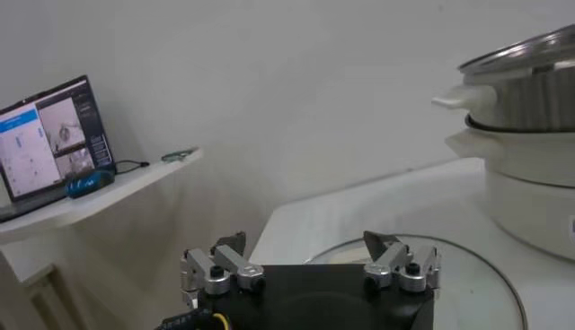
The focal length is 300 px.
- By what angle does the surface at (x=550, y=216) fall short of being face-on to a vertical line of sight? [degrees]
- 87°
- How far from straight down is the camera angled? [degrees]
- 78°
